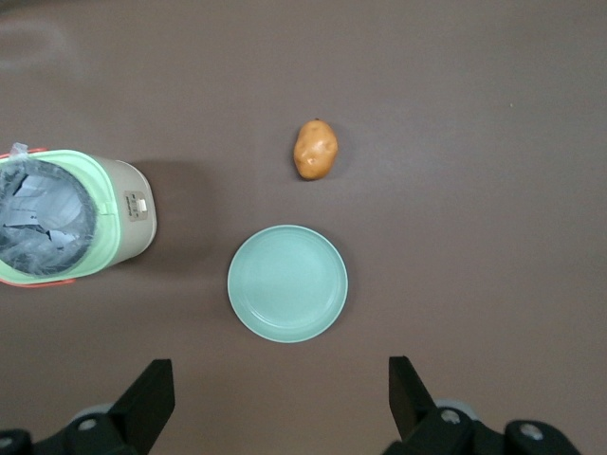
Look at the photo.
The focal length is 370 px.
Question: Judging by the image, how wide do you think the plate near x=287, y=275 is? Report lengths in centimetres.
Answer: My estimate is 19.8 centimetres.

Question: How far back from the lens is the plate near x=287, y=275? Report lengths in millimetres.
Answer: Approximately 620 millimetres.

